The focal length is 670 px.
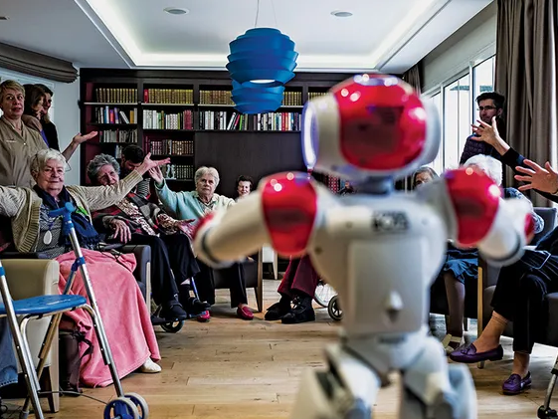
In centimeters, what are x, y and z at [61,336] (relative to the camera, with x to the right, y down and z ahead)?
(-95, 55, 291)

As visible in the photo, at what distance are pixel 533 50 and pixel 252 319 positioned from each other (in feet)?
8.92

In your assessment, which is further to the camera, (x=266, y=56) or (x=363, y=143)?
(x=266, y=56)

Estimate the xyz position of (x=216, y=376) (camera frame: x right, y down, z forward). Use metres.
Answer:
(-0.30, 0.81, 3.24)

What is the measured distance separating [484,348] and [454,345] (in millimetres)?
652

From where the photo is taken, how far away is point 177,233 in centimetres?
449

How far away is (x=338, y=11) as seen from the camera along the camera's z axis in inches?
237

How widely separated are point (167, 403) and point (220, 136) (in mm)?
5486

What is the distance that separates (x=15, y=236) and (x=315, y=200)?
253 cm

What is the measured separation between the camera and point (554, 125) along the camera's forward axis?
440 cm

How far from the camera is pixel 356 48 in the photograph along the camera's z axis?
7473 millimetres

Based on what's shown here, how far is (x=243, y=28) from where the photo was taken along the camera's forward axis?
257 inches

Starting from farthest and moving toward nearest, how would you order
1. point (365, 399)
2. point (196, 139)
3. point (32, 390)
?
point (196, 139), point (32, 390), point (365, 399)

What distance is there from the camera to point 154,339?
3.39 metres

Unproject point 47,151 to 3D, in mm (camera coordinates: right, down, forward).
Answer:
(-1048, -260, 3046)

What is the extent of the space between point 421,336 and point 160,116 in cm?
752

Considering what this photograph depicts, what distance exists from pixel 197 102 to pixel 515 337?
5.85m

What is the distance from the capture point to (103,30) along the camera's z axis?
616 cm

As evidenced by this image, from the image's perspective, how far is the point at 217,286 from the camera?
494cm

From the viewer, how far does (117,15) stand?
6.20m

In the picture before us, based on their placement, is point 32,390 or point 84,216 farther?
point 84,216

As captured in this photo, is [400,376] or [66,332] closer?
[400,376]

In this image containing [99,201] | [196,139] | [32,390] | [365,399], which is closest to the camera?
[365,399]
